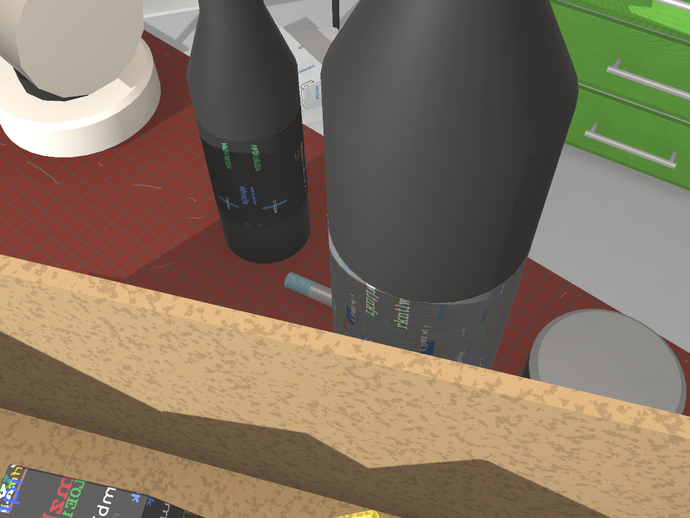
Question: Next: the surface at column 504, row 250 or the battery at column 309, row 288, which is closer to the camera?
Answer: surface at column 504, row 250

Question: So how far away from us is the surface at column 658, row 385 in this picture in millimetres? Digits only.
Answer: 401

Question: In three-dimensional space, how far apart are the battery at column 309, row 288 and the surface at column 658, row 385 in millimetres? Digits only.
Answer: 210

